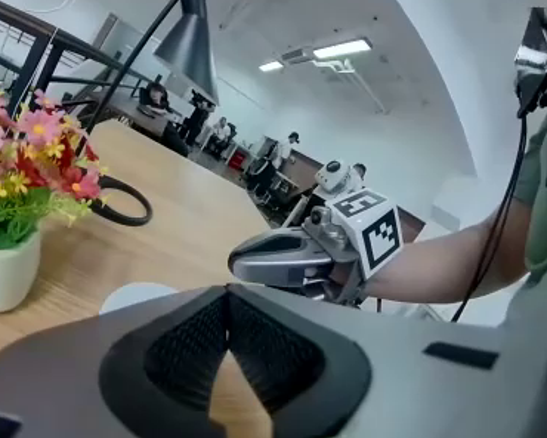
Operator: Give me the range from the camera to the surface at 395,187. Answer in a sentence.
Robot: Its depth is about 305 centimeters.
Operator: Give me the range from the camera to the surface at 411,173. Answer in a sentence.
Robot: Its depth is about 291 centimeters.
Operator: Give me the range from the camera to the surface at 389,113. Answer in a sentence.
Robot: Its depth is about 331 centimeters.
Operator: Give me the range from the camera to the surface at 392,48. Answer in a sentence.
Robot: Its depth is about 244 centimeters.
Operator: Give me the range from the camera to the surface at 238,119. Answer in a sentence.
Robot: Its depth is about 535 centimeters.
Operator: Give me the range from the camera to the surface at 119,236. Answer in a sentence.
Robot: Its depth is about 32 centimeters.
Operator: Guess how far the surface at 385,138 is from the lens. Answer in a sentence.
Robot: It's roughly 334 centimeters from the lens.
